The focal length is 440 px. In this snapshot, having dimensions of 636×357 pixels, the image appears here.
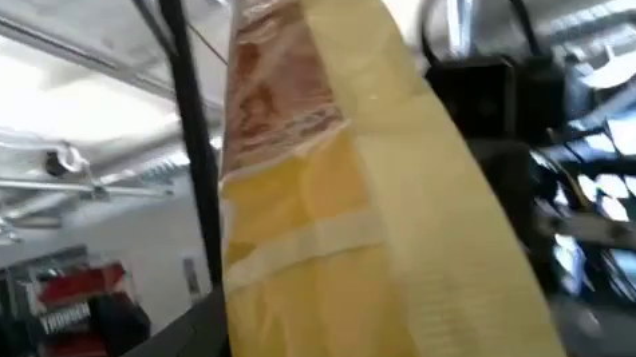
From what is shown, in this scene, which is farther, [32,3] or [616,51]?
[616,51]

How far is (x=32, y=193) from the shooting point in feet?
13.514

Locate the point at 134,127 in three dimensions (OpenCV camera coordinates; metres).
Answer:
(-1.713, -0.474, 3.963)

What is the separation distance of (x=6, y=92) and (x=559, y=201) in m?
3.512

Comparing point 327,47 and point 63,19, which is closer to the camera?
point 327,47

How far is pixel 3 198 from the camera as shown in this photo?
4043 mm

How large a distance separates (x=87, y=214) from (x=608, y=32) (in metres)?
5.375

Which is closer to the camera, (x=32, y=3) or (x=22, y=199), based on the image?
(x=32, y=3)

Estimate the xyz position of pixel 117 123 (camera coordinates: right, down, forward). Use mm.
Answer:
(-1789, -488, 3771)

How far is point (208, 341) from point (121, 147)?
15.126ft

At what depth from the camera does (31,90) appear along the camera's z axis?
2.908 meters

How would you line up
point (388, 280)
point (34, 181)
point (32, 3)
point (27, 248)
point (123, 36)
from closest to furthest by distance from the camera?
point (388, 280) → point (32, 3) → point (123, 36) → point (34, 181) → point (27, 248)

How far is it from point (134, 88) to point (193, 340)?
11.988 feet

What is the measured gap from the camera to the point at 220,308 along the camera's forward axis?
74 mm

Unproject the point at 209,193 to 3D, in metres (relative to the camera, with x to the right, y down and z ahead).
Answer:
(-0.164, 0.023, 0.644)

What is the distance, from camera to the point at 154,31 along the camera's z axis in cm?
67.3

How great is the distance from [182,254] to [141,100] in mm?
1822

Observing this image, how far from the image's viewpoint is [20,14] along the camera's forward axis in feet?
7.505

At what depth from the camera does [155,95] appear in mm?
3545

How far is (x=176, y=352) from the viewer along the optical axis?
0.194 feet

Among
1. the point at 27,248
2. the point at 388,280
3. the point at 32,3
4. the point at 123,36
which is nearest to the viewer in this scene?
the point at 388,280

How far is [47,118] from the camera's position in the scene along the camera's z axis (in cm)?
329.2

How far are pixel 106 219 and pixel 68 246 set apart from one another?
1.592 ft
